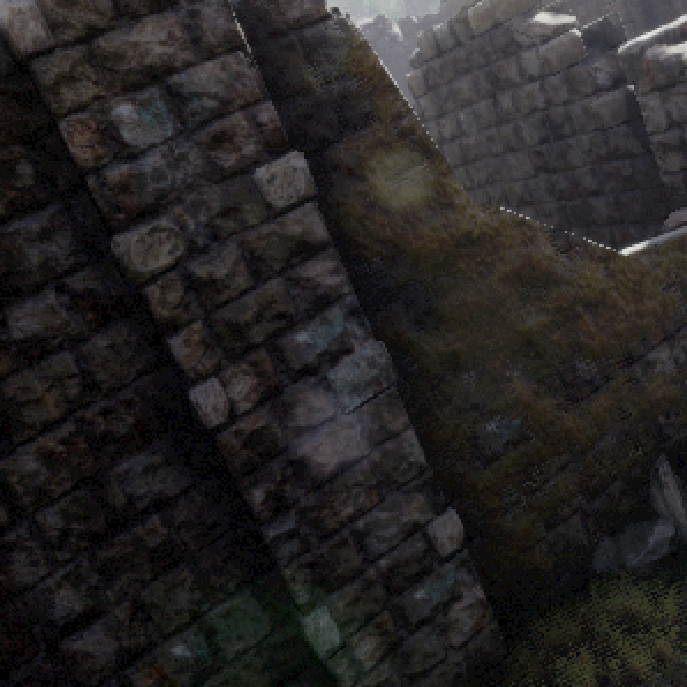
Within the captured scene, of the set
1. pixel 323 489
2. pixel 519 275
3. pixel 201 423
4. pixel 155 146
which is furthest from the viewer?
pixel 519 275

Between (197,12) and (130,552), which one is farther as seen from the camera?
(130,552)

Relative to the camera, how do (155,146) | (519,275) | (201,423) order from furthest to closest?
(519,275) > (201,423) > (155,146)

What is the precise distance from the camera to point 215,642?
535 cm

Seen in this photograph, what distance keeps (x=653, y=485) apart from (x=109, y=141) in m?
5.33

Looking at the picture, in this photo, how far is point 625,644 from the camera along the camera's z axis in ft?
18.2

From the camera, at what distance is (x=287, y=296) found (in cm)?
497

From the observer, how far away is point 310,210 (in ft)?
16.3

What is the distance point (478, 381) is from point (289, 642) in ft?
7.91

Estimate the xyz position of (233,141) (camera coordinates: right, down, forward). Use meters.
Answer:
(-0.71, -1.32, 4.73)

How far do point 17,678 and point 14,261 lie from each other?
8.60ft

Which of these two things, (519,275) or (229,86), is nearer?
(229,86)

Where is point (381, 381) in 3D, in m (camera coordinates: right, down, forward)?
(0.27, 0.25, 5.26)

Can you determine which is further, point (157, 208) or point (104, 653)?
point (104, 653)

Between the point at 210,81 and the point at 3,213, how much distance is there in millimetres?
1508

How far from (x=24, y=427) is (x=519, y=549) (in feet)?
13.0

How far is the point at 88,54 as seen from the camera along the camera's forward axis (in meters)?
4.33

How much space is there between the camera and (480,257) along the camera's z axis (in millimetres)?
5839

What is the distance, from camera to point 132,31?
4413 mm

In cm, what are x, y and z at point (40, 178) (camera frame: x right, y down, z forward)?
(-187, -104, 458)

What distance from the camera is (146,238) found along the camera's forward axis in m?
4.54

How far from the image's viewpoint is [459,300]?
5.80 metres

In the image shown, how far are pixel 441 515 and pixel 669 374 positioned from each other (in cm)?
270
